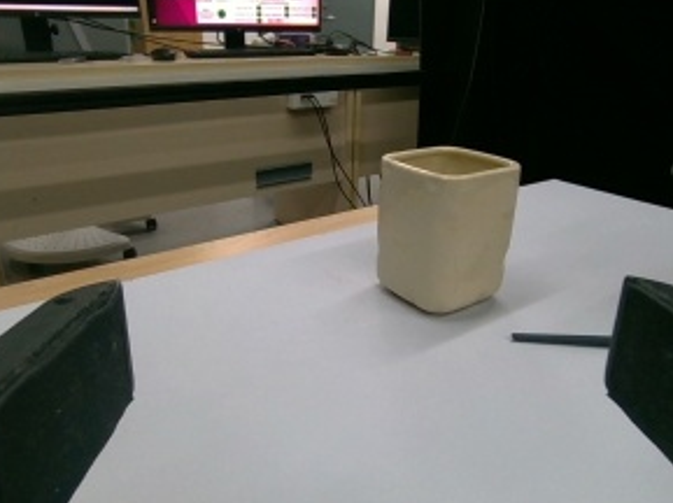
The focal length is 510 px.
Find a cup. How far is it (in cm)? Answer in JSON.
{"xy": [448, 227], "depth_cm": 34.1}
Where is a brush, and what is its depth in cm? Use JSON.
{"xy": [560, 338], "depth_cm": 34.3}
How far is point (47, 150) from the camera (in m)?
1.31
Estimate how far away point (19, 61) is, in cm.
141.3
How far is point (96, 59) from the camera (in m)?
1.49
